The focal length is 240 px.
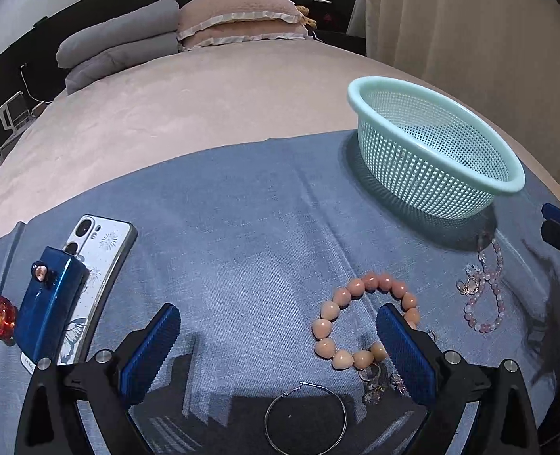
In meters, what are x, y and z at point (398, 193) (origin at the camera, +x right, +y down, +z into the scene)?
(0.107, -0.031, 0.202)

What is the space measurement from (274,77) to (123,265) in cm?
46.4

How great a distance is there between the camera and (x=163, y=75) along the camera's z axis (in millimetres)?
534

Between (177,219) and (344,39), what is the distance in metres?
1.76

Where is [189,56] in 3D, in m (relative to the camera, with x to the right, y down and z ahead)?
(-0.345, -0.667, 0.727)

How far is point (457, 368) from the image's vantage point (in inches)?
2.10

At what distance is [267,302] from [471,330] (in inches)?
6.21

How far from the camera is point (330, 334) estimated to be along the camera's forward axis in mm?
136

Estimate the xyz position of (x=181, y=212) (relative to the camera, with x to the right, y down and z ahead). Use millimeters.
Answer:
(-83, -13, 194)

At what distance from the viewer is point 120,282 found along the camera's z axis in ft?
0.50

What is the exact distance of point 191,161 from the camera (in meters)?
0.24

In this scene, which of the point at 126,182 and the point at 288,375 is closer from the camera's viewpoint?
the point at 288,375

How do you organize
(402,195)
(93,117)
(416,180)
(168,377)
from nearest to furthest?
1. (168,377)
2. (416,180)
3. (402,195)
4. (93,117)

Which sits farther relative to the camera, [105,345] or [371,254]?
[371,254]

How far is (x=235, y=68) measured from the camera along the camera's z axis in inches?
20.07

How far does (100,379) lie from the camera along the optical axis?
1.82 inches

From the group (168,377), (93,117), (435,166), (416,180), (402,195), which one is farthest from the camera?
(93,117)

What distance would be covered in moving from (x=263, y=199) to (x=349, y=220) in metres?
0.07

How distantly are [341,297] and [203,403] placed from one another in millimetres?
105

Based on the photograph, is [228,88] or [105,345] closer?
[105,345]

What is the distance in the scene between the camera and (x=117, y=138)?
0.29 meters

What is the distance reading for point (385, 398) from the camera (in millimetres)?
107
